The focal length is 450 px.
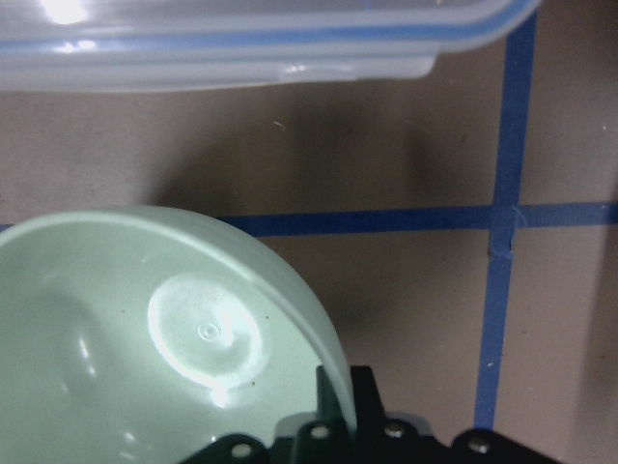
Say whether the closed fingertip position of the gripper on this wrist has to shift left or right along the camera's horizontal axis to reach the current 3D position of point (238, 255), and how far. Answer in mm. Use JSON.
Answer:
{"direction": "left", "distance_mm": 33}

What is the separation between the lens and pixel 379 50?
0.093 m

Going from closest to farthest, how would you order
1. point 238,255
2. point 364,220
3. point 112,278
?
point 238,255 → point 112,278 → point 364,220

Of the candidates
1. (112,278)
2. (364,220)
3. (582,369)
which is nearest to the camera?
(112,278)

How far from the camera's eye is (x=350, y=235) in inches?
7.56

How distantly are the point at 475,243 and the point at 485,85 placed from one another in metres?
0.063

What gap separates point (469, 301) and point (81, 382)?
0.536 feet

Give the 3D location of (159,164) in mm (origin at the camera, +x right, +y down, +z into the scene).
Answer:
(-63, -28, 187)

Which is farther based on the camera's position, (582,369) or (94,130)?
(582,369)

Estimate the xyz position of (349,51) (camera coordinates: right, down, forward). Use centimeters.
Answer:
(0.8, -3.7, 9.3)

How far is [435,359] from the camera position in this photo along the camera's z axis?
21.3cm

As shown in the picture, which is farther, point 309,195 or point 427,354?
point 427,354

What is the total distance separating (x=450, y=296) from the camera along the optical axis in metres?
0.200

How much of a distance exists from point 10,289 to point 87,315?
0.030 meters

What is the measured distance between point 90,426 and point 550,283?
197 mm

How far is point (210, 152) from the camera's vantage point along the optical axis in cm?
18.3

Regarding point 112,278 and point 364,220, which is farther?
point 364,220

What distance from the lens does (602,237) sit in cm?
18.4

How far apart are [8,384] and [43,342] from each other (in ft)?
0.057

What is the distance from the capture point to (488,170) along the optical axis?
0.581 ft

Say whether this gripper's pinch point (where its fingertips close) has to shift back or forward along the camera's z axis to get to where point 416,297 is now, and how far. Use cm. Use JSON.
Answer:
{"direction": "forward", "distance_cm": 4.1}

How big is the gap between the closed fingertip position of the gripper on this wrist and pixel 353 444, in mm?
49

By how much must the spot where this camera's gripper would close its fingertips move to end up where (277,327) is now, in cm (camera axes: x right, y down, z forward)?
(-2.5, -2.1, 1.3)

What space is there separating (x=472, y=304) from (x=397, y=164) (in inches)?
2.88

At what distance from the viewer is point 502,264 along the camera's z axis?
7.57 inches

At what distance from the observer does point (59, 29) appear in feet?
0.313

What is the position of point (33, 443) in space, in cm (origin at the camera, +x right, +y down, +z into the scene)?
(-9.6, 7.3, 15.5)
